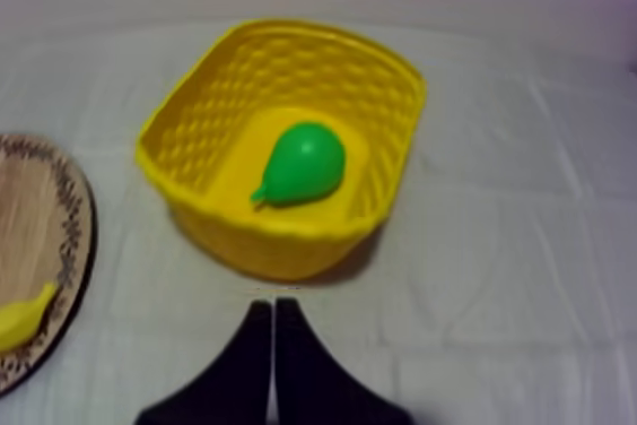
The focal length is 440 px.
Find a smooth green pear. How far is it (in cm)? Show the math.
Pixel: (303, 176)
Endpoints: (289, 204), (325, 127)
Size in pixels = √((325 − 289)² + (204 − 127)²) = 85 px
Real size ≈ 7.3 cm
Distance from the camera = focal length × real size ÷ size in pixels = 440 × 7.3 ÷ 85 = 37.8 cm
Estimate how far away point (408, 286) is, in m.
0.354
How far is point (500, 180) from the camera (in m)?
0.414
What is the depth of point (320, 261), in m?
0.302
